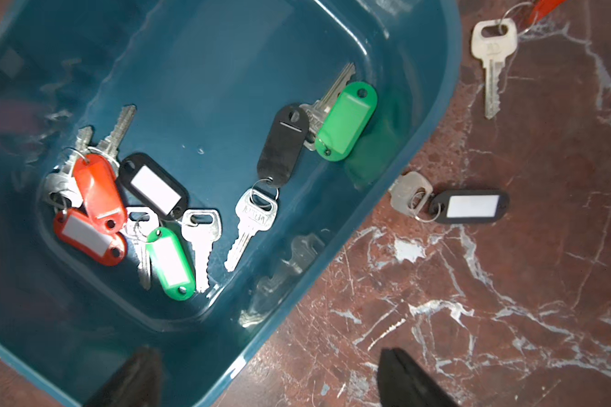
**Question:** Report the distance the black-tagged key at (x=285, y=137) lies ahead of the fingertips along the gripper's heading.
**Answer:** 11.6 cm

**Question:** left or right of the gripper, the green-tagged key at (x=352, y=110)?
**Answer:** right

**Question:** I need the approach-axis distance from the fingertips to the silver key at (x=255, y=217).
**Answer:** 10.3 cm

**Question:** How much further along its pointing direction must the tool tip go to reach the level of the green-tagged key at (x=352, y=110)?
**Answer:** 11.9 cm

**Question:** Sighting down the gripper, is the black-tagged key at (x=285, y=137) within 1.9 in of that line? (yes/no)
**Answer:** yes

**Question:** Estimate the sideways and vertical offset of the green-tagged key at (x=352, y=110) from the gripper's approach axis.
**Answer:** right 4.9 cm / up 4.3 cm

